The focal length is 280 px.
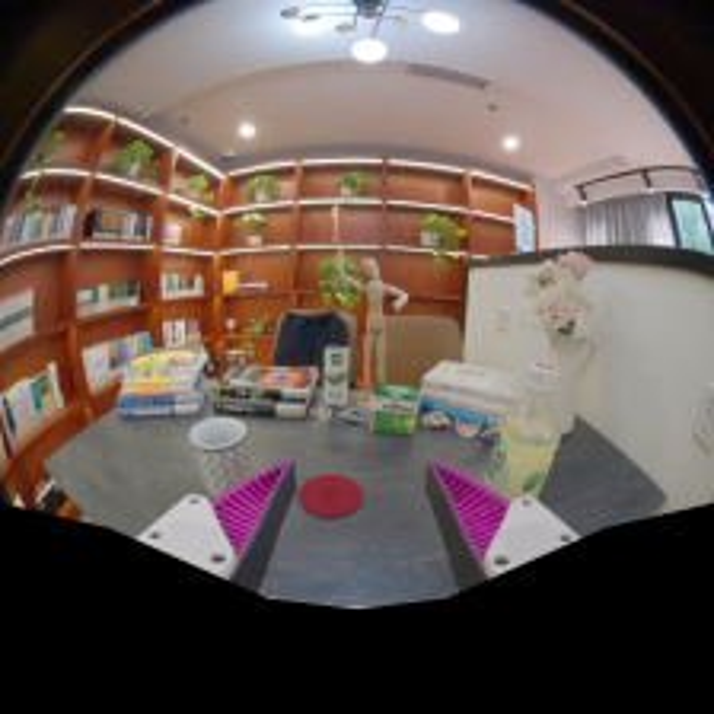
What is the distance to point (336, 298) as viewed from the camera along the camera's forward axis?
250.3 cm

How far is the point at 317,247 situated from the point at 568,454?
7.936 feet

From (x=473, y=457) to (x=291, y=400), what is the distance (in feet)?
1.26

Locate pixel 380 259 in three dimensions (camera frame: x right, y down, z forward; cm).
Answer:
(19.6, -85.2, 237.8)

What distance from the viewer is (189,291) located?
2198 mm

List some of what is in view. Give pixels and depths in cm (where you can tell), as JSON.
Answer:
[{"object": "white cup", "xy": [218, 447], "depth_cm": 28.3}, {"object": "red coaster", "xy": [333, 495], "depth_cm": 33.9}, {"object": "clear bottle", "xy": [527, 441]}, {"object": "grey table", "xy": [352, 543], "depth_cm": 26.2}]

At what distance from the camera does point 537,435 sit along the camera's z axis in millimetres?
197

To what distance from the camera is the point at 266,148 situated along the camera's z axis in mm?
1970

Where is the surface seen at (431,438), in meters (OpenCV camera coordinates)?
(0.138, 0.156, 0.497)

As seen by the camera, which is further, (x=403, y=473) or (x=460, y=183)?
(x=460, y=183)

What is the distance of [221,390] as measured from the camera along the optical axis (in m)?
0.58

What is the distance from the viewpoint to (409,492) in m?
0.35

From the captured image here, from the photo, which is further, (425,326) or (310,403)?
(425,326)

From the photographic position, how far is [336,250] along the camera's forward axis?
249.0cm

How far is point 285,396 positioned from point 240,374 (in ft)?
0.53

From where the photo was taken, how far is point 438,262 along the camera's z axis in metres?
2.22

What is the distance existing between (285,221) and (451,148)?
5.722ft

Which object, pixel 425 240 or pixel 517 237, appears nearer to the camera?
pixel 517 237
